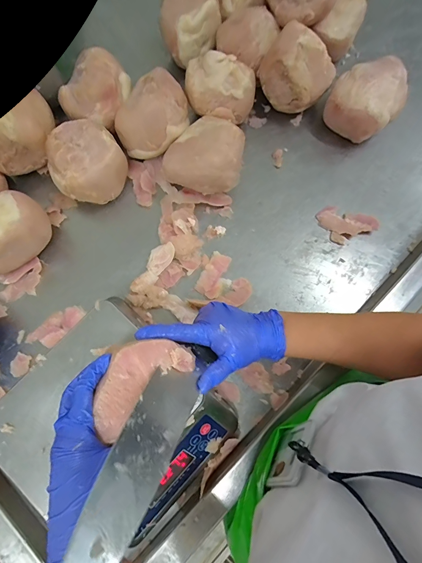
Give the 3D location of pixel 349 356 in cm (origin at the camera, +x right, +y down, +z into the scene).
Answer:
(16.5, 8.9, 36.5)

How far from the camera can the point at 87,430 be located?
26.7cm

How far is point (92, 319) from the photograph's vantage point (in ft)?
1.329

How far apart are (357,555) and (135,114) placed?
577 mm

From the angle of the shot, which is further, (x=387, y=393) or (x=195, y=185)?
(x=195, y=185)

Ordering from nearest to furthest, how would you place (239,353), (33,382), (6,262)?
(239,353)
(33,382)
(6,262)

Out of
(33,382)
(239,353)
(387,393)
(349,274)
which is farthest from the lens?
(349,274)

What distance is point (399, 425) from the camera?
237 mm

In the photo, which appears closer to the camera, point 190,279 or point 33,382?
point 33,382

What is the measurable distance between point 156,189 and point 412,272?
1.526ft

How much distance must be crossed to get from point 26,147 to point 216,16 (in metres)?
0.431

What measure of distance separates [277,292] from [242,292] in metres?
0.063

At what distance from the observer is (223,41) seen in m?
0.570

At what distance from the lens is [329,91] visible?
602 millimetres

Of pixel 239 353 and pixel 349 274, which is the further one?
pixel 349 274

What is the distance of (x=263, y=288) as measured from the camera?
538mm

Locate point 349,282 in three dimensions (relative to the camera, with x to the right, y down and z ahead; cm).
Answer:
(24.2, 0.1, 53.4)

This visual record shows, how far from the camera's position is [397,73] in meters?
0.561

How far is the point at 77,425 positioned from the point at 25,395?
0.519 feet

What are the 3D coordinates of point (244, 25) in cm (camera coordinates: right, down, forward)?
(6.1, -46.4, 55.4)

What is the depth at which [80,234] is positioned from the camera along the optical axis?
0.564m

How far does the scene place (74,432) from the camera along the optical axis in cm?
26.6

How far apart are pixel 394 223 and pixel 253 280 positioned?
281 mm
